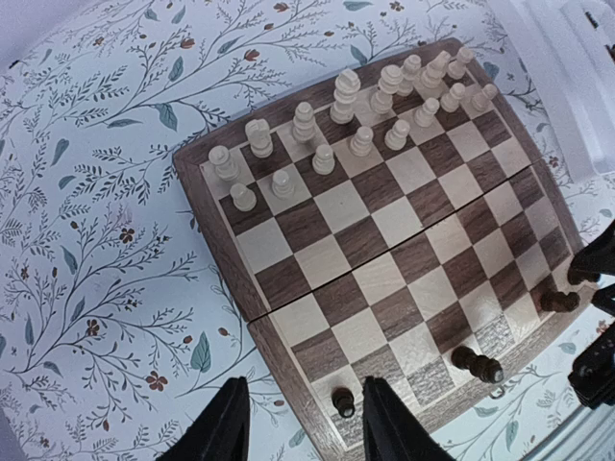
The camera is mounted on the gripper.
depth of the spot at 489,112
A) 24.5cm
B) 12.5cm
A

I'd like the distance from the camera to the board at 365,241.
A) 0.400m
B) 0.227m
B

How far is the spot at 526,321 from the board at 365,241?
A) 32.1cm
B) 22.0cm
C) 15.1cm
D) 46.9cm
C

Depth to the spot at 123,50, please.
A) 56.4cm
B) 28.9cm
B

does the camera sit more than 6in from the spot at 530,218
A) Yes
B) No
A

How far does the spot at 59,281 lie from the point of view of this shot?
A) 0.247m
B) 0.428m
A

